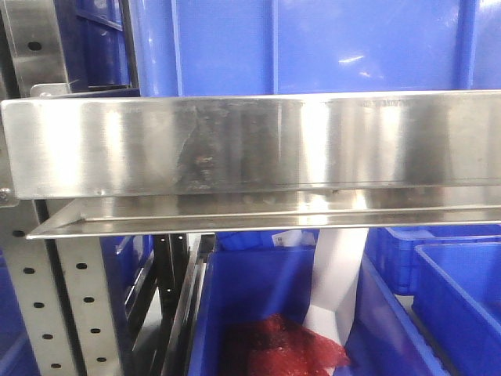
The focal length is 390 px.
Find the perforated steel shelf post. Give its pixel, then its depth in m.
(65, 294), 0.460 m
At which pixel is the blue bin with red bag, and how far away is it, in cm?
(236, 284), 90.7 cm
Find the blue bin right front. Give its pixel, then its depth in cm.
(456, 303), 76.1 cm
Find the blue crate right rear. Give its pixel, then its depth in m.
(394, 250), 1.013 m
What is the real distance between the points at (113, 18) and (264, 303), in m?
0.822
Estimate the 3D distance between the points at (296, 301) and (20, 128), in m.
0.780
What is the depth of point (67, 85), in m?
0.380
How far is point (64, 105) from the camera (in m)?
0.260
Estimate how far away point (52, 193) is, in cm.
27.5
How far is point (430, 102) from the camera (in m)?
0.270
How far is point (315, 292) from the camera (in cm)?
90.3
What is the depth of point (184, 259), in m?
1.259
